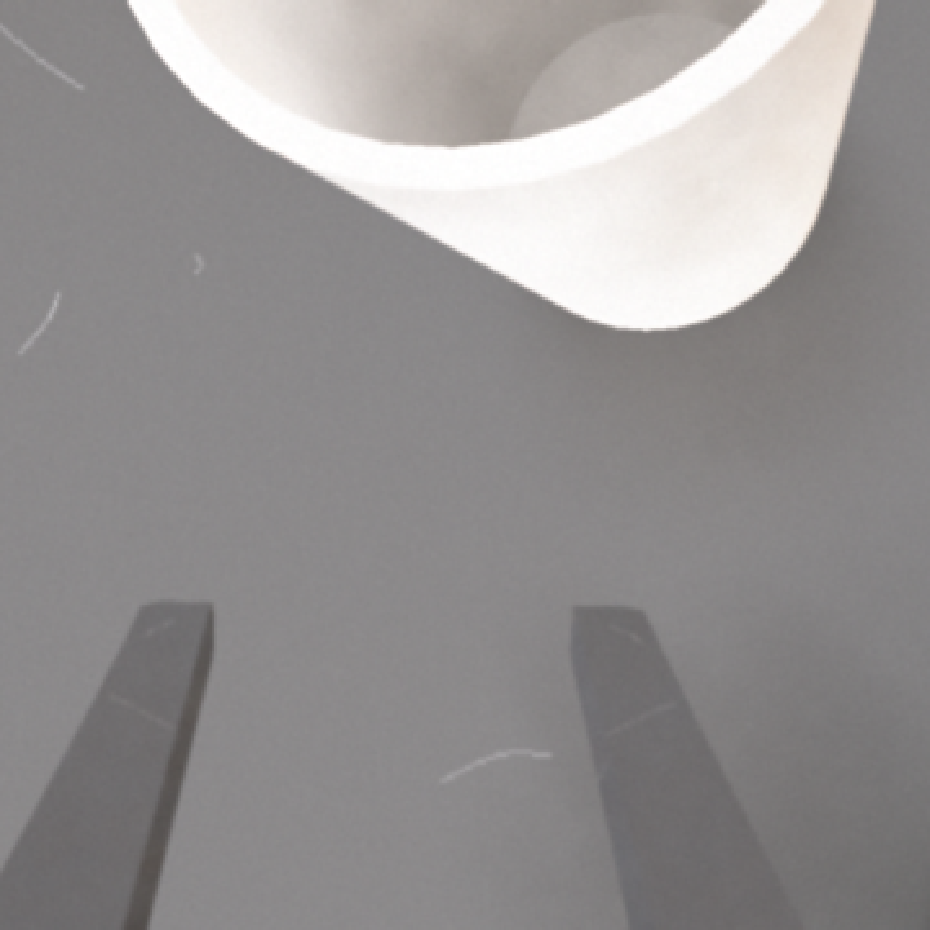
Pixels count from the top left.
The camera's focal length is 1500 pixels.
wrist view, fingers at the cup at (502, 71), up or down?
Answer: Up
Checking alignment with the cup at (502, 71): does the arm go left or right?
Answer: Right
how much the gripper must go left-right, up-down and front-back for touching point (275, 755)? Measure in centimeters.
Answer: Left: 1.7 centimetres; down: 5.5 centimetres; forward: 6.8 centimetres
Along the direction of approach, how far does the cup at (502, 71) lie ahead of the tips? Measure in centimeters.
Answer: 9.0 centimetres
